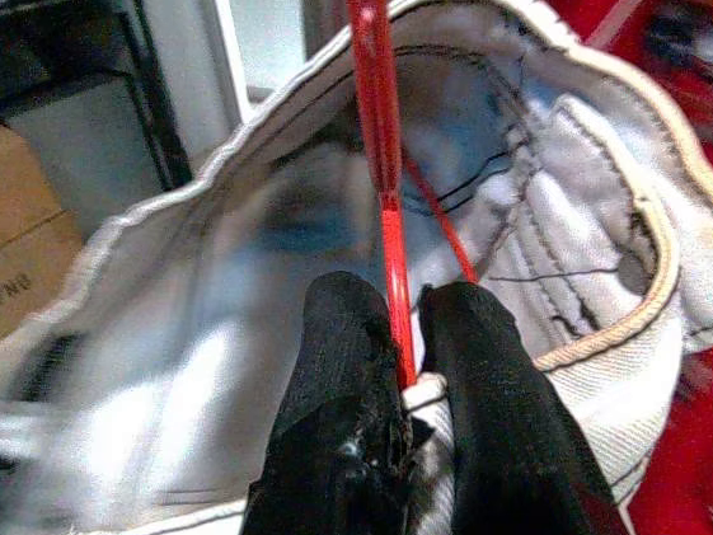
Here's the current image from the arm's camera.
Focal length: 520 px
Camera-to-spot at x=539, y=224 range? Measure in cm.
~13.5 cm
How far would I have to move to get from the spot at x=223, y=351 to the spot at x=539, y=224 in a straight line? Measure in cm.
~10.7 cm
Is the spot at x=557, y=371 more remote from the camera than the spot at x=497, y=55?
No
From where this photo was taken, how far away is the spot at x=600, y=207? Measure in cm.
~11.3 cm
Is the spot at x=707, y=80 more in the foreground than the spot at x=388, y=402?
No
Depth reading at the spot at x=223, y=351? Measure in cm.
~17.1 cm
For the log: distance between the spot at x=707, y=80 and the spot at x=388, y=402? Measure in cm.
~32.3 cm
